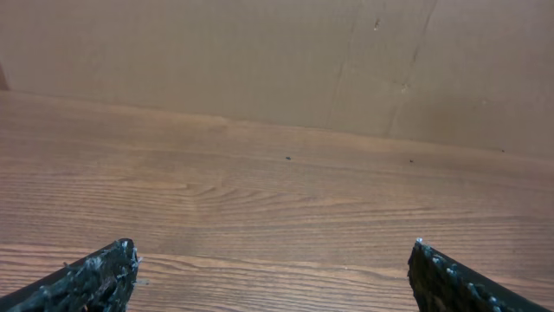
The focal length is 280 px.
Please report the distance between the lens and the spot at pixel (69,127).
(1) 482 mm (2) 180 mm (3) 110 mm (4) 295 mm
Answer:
1
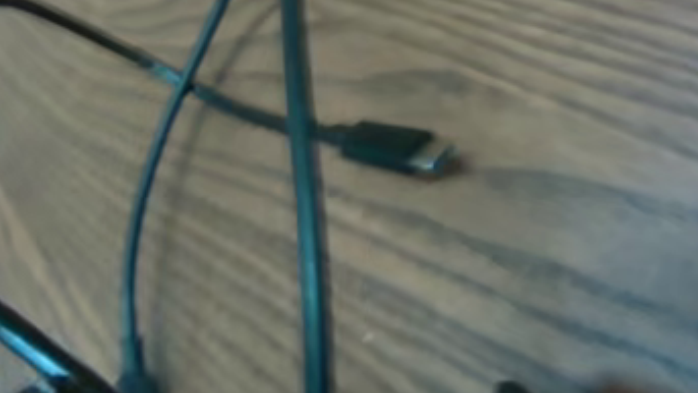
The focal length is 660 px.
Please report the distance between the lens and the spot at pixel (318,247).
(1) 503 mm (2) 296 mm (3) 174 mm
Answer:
3
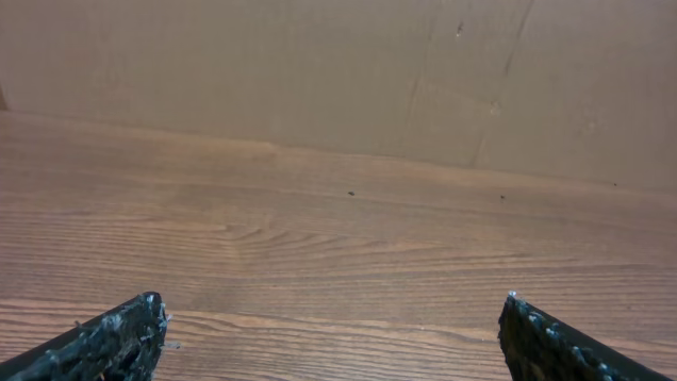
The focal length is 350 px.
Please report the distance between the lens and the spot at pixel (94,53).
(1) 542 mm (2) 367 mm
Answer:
1
